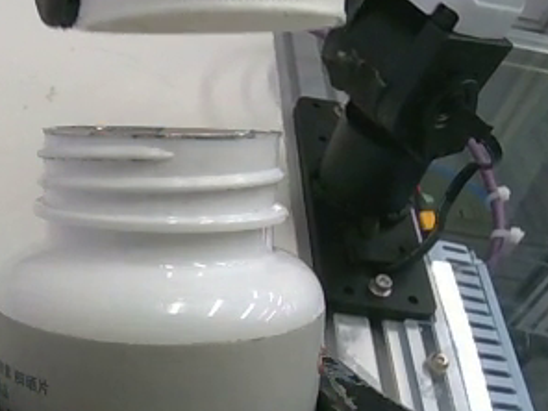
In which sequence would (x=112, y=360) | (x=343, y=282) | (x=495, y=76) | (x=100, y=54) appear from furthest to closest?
1. (x=495, y=76)
2. (x=100, y=54)
3. (x=343, y=282)
4. (x=112, y=360)

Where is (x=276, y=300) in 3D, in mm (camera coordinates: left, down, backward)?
(0, 12, -95)

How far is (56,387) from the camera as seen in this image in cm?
8.7

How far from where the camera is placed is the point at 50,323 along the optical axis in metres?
0.087

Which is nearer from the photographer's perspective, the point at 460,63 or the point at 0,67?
the point at 460,63

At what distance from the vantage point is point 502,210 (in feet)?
1.738

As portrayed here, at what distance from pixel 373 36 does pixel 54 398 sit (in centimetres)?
33.9

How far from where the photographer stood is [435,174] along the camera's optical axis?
20.85 inches

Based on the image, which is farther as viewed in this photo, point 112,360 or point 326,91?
point 326,91

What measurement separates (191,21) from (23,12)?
0.514 meters

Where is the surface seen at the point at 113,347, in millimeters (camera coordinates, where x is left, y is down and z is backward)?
(19, 17, -84)

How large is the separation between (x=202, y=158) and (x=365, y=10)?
327 millimetres

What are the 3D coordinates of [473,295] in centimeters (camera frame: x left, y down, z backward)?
(-12.1, 5.6, -47.0)

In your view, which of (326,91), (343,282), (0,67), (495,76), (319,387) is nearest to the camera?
(319,387)

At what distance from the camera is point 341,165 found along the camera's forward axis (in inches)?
17.98

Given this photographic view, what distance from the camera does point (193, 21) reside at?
0.312ft

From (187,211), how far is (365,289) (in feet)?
1.163

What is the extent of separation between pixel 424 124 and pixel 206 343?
32.9 cm

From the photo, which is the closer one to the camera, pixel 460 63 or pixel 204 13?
pixel 204 13

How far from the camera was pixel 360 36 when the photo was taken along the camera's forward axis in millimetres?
404

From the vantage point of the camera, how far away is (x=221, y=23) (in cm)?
9.7

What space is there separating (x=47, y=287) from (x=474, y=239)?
0.451 metres

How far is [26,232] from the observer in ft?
1.308
